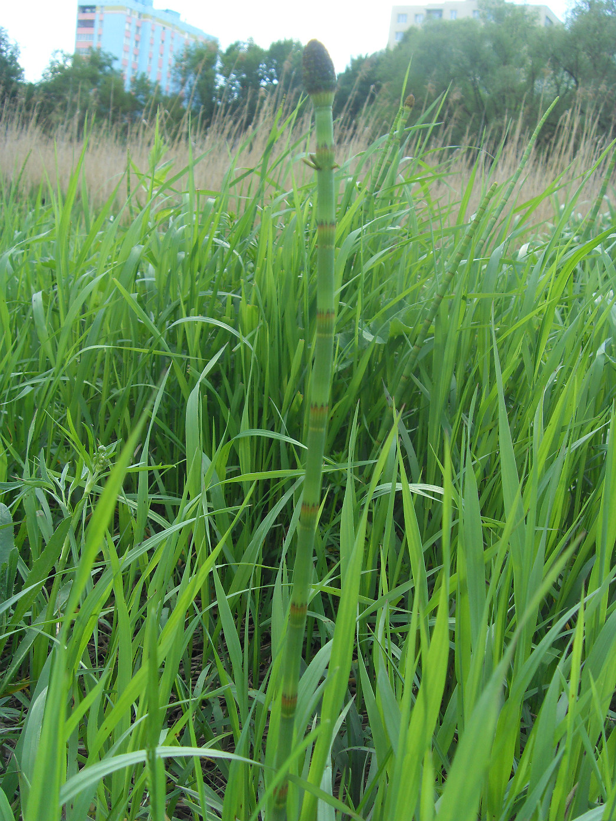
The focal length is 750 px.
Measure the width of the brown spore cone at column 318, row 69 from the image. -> approximately 1.1 centimeters
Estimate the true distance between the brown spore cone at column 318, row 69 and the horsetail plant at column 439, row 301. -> approximately 39.1 centimeters
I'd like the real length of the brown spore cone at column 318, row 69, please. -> approximately 2.0 centimeters
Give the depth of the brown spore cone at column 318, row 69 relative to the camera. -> approximately 27.5 centimeters
